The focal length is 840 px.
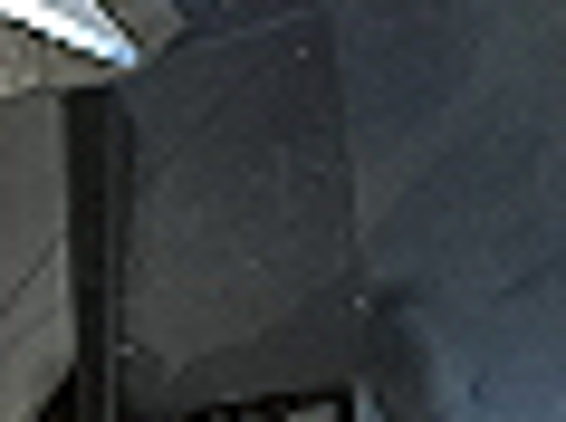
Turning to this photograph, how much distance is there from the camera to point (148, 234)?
56.7 cm

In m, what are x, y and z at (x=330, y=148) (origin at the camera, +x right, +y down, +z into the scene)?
(0.031, -0.038, 0.522)

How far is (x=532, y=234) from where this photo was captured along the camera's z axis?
0.412 meters

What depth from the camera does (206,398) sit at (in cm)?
49.6

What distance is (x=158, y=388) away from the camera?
513 mm

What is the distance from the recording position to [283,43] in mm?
575

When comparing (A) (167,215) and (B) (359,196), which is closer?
(B) (359,196)

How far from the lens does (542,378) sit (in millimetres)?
389

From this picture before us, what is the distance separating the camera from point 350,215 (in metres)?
0.496

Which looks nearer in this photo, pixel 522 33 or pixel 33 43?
pixel 522 33

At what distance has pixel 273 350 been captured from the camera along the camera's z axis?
487 mm

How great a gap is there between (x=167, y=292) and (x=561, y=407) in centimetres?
26.1

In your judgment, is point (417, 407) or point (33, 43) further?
point (33, 43)

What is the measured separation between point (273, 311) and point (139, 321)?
3.78 inches

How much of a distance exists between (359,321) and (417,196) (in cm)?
7.8

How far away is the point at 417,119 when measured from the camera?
1.517 feet

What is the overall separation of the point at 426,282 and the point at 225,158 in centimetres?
18.6

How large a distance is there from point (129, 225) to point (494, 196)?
0.260m

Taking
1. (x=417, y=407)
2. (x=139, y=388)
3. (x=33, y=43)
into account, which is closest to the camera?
(x=417, y=407)

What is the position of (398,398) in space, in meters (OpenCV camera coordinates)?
(0.059, 0.096, 0.419)

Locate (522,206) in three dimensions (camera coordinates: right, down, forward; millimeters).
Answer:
(123, -3, 419)

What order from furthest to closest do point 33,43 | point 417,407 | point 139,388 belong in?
point 33,43
point 139,388
point 417,407

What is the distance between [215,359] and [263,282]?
54 millimetres
